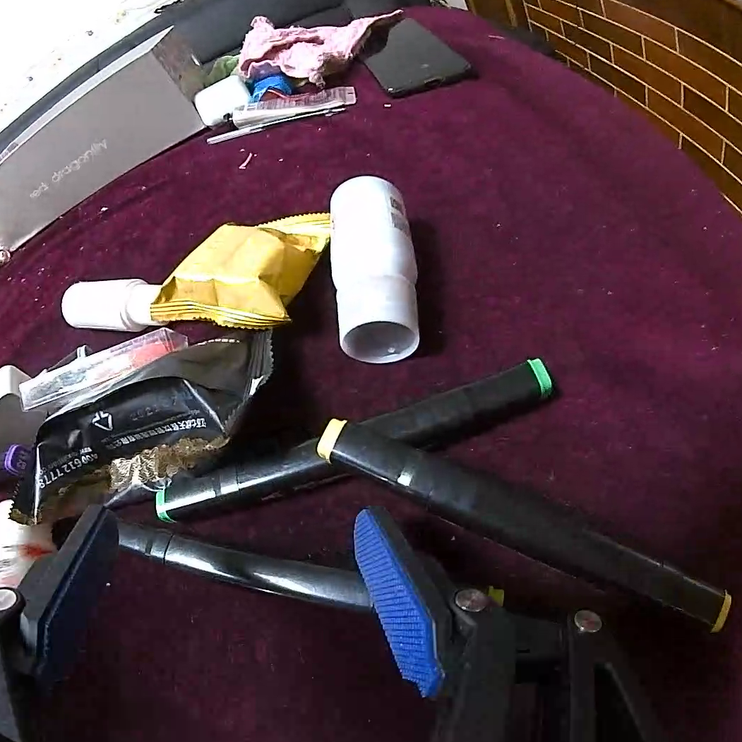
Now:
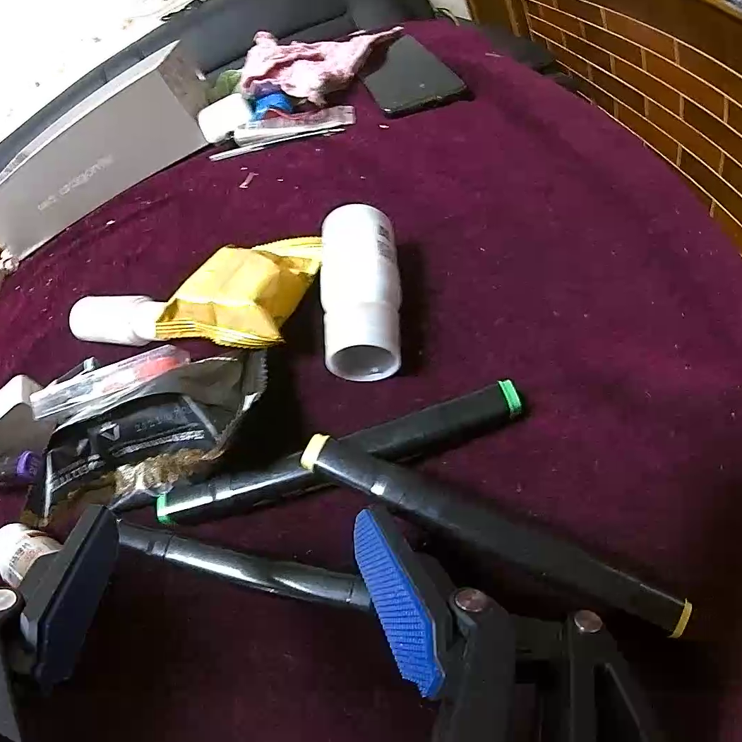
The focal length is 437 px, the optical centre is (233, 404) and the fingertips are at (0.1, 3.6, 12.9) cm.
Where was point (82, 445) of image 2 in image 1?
[74, 436]
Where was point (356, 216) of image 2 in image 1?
[366, 188]
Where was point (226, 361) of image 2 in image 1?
[229, 342]
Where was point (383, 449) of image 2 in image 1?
[407, 434]
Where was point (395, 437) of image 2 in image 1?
[419, 421]
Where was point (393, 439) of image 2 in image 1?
[417, 424]
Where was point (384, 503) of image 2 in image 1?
[408, 495]
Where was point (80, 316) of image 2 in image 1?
[71, 302]
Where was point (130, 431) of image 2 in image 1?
[126, 420]
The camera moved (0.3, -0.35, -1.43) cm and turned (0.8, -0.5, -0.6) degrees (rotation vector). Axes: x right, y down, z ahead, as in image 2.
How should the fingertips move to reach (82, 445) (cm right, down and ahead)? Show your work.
Same point in image 1: (74, 436)
Lens distortion: small
Corrected for the turn = (74, 436) rotated by (-0.8, 0.5, 0.6) degrees = (78, 440)
Parallax in y = 440 - 445 = -5 px, too small to triangulate
Depth ≈ 18.9 cm
Right of the camera ≈ -6.8 cm
Down from the camera ≈ 1.8 cm
From the fingertips = (right, down, depth) - fingertips = (-6.8, 1.8, 18.9) - (0.1, 3.6, 12.9) = (-6.9, -1.8, 6.0) cm
Would closing now pinch that exact spot? no
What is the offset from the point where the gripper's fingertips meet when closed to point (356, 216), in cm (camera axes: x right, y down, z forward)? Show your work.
Same point in image 1: (366, 188)
Lens distortion: too large to triangulate
Depth ≈ 17.5 cm
Right of the camera ≈ 5.4 cm
Down from the camera ≈ -8.3 cm
From the fingertips = (right, down, depth) - fingertips = (5.4, -8.3, 17.5) - (0.1, 3.6, 12.9) = (5.3, -11.9, 4.6) cm
Would closing now pinch that exact spot? no
